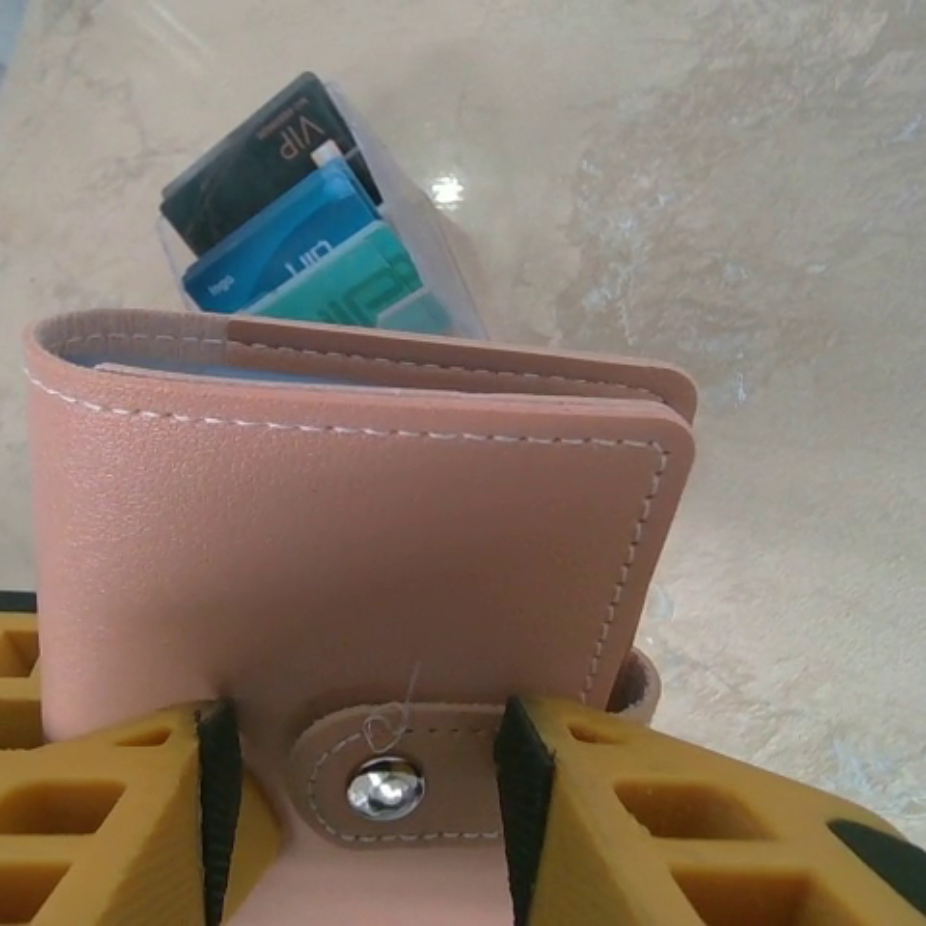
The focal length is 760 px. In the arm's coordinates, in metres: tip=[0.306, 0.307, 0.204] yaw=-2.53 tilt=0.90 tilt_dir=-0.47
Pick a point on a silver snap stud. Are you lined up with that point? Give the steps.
Silver snap stud: pixel (384, 791)
Spot straight below the gripper: (371, 732)
Gap right in the picture ≈ 0.000 m
Gap up in the picture ≈ -0.007 m
Picture right, in the arm's axes = (cos(yaw), sin(yaw)) = (cos(-2.53), sin(-2.53)) = (-0.819, -0.574)
Picture up, in the arm's axes = (-sin(yaw), cos(yaw)) = (0.574, -0.819)
Move = gap right × picture right + gap up × picture up = 0.000 × (-0.819, -0.574) + (-0.007) × (0.574, -0.819) = (-0.004, 0.006) m
Goal = tip + move = (0.306, 0.307) + (-0.004, 0.006) = (0.302, 0.313) m
Length of the move = √((-0.004)² + 0.006²) = 0.007 m
Lined up (within 0.02 m)? 0.007 < 0.02, so yes
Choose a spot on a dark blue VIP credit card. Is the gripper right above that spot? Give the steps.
Dark blue VIP credit card: pixel (261, 159)
Spot straight below the gripper: (371, 732)
Gap right in the picture ≈ -0.124 m
Gap up in the picture ≈ 0.215 m
Picture right, in the arm's axes = (cos(yaw), sin(yaw)) = (cos(-2.53), sin(-2.53)) = (-0.819, -0.574)
Picture up, in the arm's axes = (-sin(yaw), cos(yaw)) = (0.574, -0.819)
Move = gap right × picture right + gap up × picture up = -0.124 × (-0.819, -0.574) + 0.215 × (0.574, -0.819) = (0.225, -0.105) m
Goal = tip + move = (0.306, 0.307) + (0.225, -0.105) = (0.531, 0.202) m
Length of the move = √(0.225² + (-0.105)²) = 0.248 m
Lined up (within 0.02 m)? 0.248 ≥ 0.02, so no
